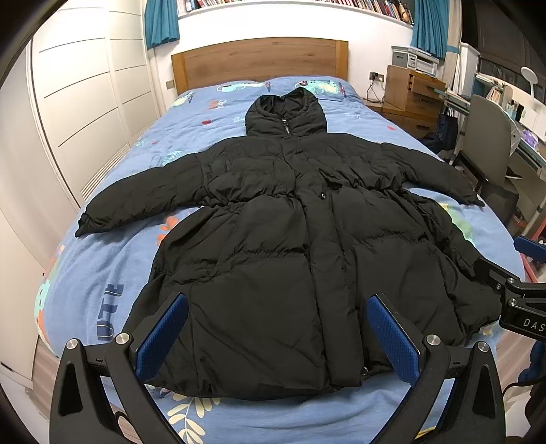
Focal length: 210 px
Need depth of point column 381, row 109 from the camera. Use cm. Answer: 141.0 cm
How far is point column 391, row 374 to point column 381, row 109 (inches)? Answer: 74.1 in
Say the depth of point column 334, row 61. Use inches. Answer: 53.3 in
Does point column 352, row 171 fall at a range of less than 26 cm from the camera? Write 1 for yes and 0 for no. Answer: 0
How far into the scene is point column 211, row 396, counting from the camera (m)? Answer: 0.172 m
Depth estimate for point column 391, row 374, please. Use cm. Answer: 20.9 cm
